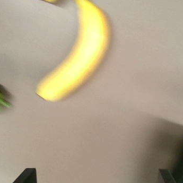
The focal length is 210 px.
**Q: in the end effector's frame, how should the end effector translate to align with the banana at pixel [78, 52]? Answer in a sentence.**
In its own frame, the gripper should go toward the banana at pixel [78, 52] by 4.1 cm to the left and 12.8 cm up.

**Find the depth of the banana at pixel [78, 52]. Answer in a sentence.**
Seen from the camera, the banana at pixel [78, 52] lies at a depth of 33.4 cm.

